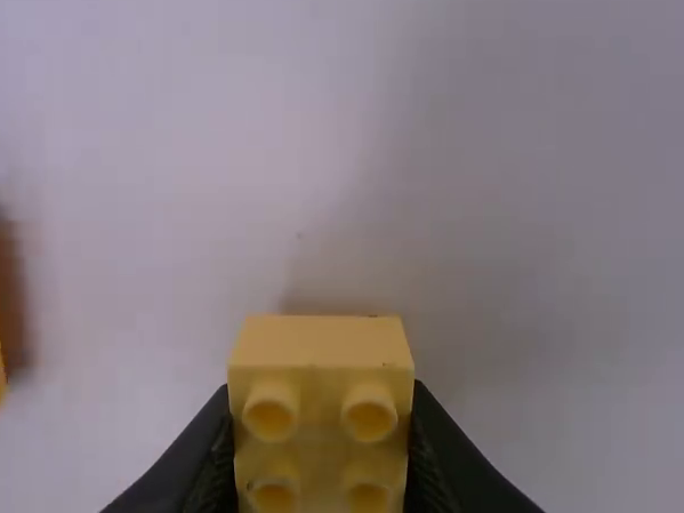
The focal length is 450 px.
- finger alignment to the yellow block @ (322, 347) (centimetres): 0.0 left / 2.1 up
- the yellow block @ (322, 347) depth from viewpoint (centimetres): 8.1
